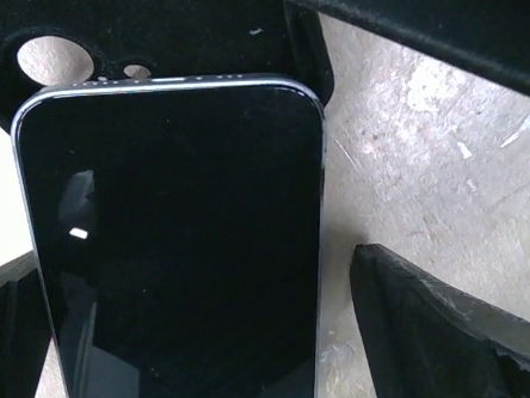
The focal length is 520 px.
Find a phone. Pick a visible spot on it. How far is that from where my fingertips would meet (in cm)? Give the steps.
Where the fingertips would meet: pixel (208, 257), depth ≈ 14.8 cm
Phone: pixel (170, 165), depth ≈ 11.7 cm
Forward = object depth - fingertip depth = 11.7 - 14.8 = -3.1 cm
Right of the fingertips ≈ -0.7 cm
Down from the fingertips ≈ -2.6 cm
Total distance = sqrt(forward^2 + right^2 + down^2) = sqrt((-3.1)^2 + (-0.7)^2 + (-2.6)^2) = 4.1 cm
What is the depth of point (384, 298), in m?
0.121
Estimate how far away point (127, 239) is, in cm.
12.4
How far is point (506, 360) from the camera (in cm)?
6.9
